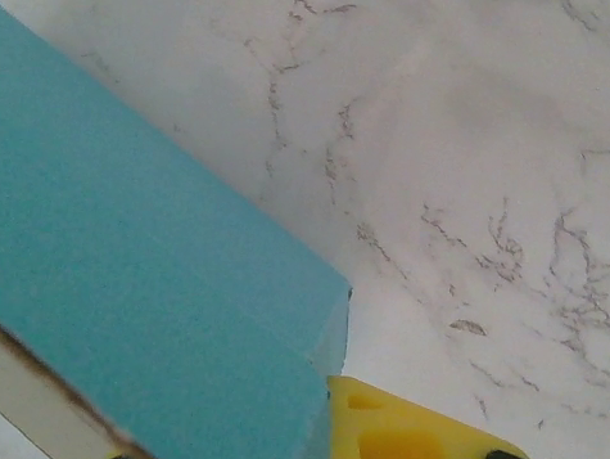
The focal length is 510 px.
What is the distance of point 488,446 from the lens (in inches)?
2.59

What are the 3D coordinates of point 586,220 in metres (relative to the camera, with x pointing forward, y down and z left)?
(0.204, -0.004, -0.116)

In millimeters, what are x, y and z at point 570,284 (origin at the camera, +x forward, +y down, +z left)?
(206, 23, -110)

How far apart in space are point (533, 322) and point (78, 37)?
9.68 inches

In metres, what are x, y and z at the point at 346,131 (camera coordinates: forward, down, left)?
(0.221, -0.043, -0.018)

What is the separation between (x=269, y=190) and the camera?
22.7 cm

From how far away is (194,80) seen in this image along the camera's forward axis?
0.763ft

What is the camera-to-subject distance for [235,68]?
229 mm

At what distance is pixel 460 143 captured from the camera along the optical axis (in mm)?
213

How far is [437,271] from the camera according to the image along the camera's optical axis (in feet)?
0.706

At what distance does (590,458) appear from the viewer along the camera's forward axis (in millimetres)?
206

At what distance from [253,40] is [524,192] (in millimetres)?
137

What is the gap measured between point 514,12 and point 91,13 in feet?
0.642

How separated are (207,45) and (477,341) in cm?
17.8

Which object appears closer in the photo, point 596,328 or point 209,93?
point 596,328

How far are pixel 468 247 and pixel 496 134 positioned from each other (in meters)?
0.049

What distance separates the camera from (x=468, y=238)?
0.698ft

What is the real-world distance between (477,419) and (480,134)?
0.120m

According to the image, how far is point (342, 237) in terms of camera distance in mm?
222

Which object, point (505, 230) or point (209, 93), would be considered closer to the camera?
point (505, 230)

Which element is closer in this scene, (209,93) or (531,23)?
(531,23)
